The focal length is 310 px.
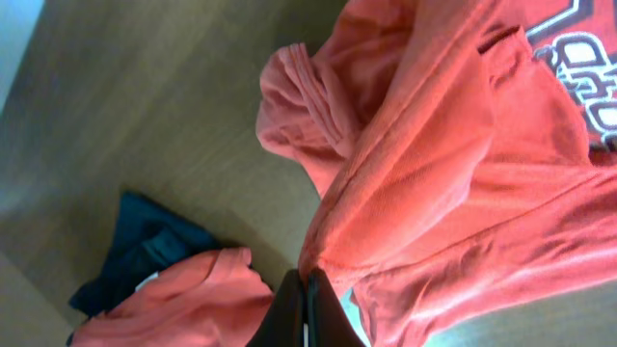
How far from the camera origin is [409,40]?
0.212 meters

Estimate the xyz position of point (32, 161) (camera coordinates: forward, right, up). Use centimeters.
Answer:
(42.6, -38.2, 1.8)

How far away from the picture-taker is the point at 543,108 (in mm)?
202

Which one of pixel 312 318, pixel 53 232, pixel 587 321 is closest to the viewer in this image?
pixel 312 318

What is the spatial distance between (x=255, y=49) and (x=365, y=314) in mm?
257

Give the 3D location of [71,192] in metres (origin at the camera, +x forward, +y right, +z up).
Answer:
(0.422, -0.324, -0.025)

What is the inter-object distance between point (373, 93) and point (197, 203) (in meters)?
0.233

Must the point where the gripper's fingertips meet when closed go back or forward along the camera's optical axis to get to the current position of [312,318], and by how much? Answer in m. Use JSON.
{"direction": "back", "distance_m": 0.029}

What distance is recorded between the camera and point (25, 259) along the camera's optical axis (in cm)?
54.2

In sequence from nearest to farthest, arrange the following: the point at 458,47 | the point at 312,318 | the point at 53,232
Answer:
1. the point at 312,318
2. the point at 458,47
3. the point at 53,232

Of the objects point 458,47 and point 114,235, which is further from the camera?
point 114,235

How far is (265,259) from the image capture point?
1.135 feet

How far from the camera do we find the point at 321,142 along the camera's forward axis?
251 millimetres

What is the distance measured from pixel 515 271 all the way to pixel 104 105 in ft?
1.390

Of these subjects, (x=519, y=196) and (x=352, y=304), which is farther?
(x=352, y=304)

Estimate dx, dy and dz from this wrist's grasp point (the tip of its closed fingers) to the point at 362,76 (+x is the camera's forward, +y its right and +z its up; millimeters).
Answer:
(125, 38, 102)

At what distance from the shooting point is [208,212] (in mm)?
349

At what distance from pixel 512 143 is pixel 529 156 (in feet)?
0.047

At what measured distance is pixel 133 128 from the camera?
1.114 ft

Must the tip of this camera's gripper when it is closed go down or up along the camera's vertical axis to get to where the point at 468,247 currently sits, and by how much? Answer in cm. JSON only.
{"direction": "down", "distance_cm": 2.5}

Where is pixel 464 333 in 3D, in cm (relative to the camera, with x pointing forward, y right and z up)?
(29.6, 14.7, -15.2)

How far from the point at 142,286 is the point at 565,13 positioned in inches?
16.89

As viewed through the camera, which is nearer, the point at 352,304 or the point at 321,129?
the point at 321,129

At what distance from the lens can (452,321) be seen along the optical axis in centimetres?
27.1

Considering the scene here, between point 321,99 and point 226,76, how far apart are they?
0.107 m

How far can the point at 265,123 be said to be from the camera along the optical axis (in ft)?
0.809

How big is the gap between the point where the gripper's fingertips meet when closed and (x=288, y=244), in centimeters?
23.5
